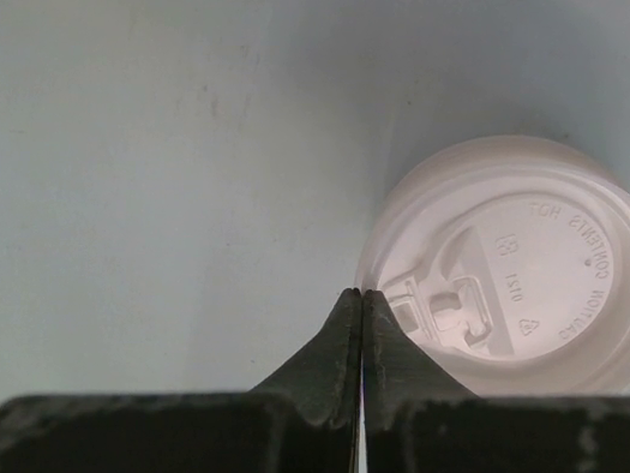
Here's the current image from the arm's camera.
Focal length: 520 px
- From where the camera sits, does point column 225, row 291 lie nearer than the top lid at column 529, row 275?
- nope
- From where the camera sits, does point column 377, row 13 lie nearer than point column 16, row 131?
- yep
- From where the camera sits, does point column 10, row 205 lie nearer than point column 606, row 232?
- nope
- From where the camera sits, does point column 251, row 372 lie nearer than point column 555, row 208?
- nope
